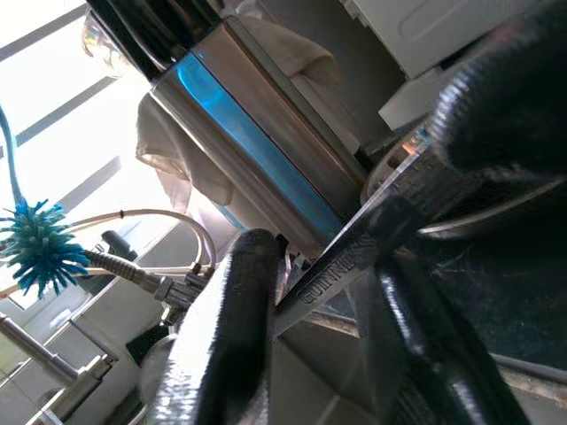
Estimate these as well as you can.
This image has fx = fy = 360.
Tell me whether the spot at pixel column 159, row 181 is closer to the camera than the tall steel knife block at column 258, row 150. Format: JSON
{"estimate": false}

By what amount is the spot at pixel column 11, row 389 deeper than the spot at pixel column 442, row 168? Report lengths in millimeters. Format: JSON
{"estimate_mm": 370}

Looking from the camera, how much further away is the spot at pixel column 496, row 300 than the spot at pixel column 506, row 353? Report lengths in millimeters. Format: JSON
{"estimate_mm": 24}

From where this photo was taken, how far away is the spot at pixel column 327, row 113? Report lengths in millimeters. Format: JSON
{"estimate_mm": 500}

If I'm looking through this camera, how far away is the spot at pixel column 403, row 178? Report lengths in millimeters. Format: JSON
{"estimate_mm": 67}

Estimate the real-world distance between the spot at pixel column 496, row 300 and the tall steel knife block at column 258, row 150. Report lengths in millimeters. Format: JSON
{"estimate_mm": 229}

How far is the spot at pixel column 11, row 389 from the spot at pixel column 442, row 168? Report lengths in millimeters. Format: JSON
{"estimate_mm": 571}

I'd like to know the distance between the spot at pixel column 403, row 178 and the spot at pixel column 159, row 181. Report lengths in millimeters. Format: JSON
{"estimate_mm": 480}

